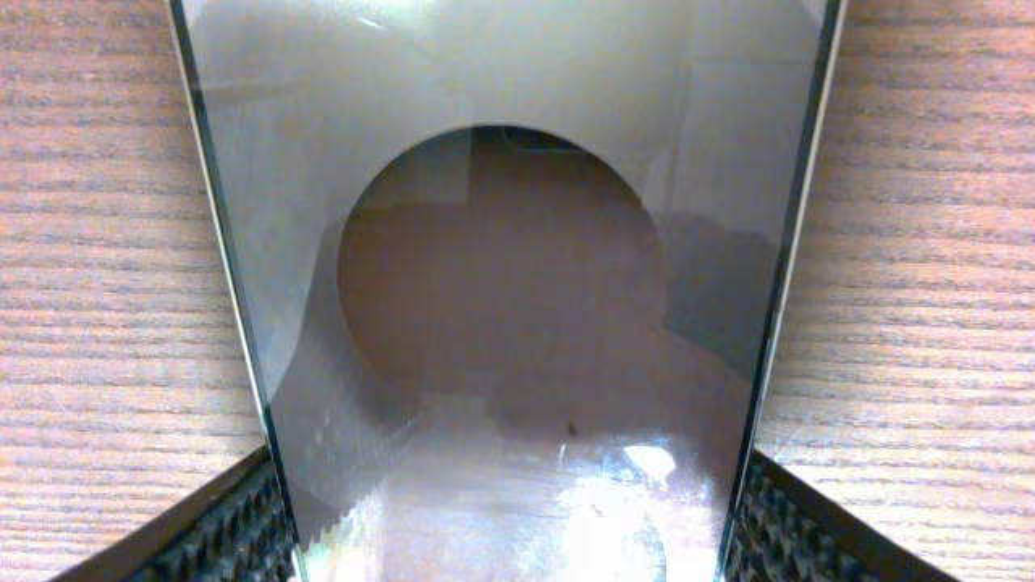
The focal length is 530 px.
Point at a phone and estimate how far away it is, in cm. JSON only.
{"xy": [508, 172], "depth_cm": 7.1}
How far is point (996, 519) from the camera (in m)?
0.098
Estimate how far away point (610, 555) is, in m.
0.094
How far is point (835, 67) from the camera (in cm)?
6.9
